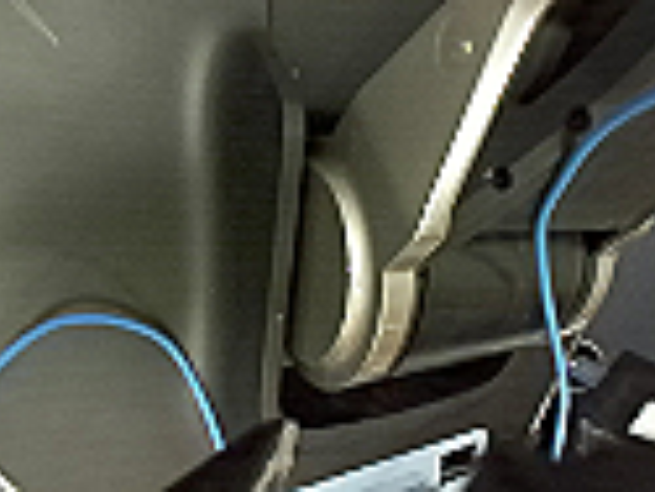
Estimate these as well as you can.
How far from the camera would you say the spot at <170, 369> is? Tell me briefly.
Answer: I'd say 24.5 centimeters.
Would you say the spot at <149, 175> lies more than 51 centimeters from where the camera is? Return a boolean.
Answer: false
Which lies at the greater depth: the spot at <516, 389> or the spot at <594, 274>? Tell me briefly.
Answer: The spot at <516, 389> is the farther one.
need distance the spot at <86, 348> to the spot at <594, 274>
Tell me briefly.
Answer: Best guess: 26.8 centimeters.
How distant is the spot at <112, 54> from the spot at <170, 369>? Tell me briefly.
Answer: Looks like 15.4 centimeters.
